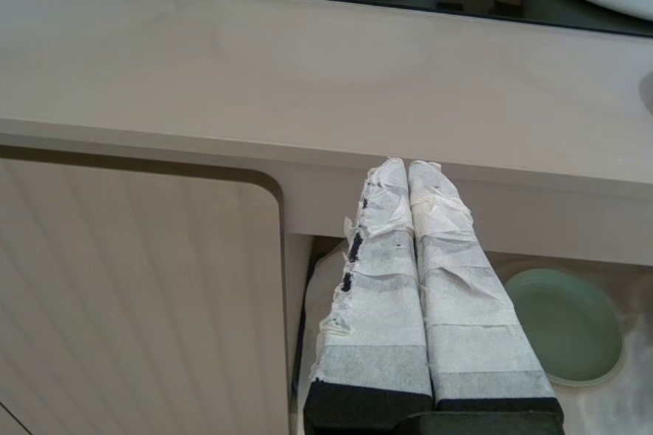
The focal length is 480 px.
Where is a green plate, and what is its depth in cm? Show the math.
Pixel: (567, 313)
Endpoints: (544, 268), (600, 381)
Size in the image = √((600 − 544)² + (381 − 268)²) = 126 px
Physical size ≈ 19.4 cm
Distance from the camera = focal length × physical size / size in the image = 480 × 19.4 / 126 = 73.9 cm
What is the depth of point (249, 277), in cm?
44.7
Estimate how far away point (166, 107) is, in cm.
36.8
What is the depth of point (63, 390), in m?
0.637
